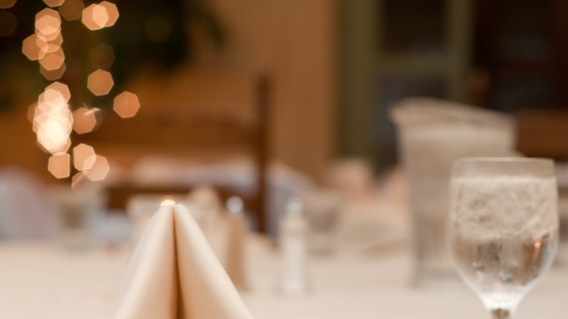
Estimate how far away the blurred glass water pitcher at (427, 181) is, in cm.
191.8
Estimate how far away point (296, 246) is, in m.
1.91
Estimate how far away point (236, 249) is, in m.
1.89
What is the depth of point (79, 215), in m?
2.61
